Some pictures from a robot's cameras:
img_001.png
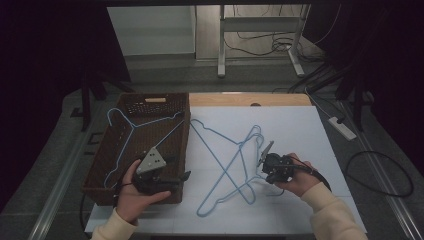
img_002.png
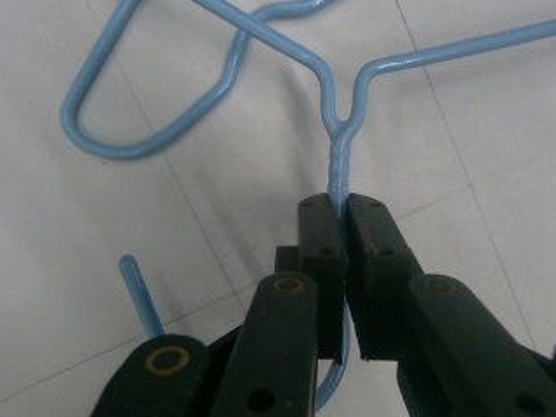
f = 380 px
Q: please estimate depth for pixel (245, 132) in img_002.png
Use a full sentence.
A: Pixel (245, 132) in img_002.png sits 12.9 cm from the camera.
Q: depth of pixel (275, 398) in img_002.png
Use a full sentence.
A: Measured from the camera, pixel (275, 398) in img_002.png is 4.6 cm away.
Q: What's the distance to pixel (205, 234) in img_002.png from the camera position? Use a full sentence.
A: The camera is separated from pixel (205, 234) in img_002.png by 13.4 cm.
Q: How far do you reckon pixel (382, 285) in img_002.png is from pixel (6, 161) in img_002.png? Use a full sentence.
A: The estimated distance from pixel (6, 161) in img_002.png to pixel (382, 285) in img_002.png is 13.0 cm.
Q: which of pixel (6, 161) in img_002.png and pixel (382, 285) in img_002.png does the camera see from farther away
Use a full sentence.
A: Between pixel (6, 161) in img_002.png and pixel (382, 285) in img_002.png, the more distant from the lens is pixel (6, 161) in img_002.png.
